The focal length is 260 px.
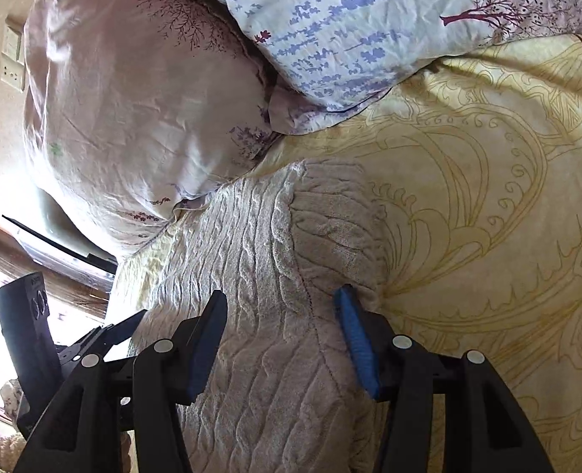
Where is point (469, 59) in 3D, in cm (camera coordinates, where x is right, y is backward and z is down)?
(13.3, -12.3, -12.7)

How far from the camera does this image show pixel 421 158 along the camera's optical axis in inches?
5.51

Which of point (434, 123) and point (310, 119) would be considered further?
point (310, 119)

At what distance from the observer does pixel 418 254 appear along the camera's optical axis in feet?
0.405

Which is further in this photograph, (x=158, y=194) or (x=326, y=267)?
(x=158, y=194)

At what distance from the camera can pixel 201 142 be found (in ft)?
0.715

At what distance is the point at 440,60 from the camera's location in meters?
0.143

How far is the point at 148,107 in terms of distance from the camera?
7.31 inches

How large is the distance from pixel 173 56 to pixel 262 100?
0.093 metres

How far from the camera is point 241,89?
198mm

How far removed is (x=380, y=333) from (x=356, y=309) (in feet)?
0.054

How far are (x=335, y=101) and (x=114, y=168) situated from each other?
23.3 centimetres

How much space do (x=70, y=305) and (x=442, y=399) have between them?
9.937 ft

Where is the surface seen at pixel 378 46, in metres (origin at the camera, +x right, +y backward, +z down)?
(0.060, -0.133, -0.126)

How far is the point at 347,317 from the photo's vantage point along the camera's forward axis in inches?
4.04

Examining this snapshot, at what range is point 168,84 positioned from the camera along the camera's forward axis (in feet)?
0.575

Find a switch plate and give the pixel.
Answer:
(15, 55)

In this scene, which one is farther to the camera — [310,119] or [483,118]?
[310,119]
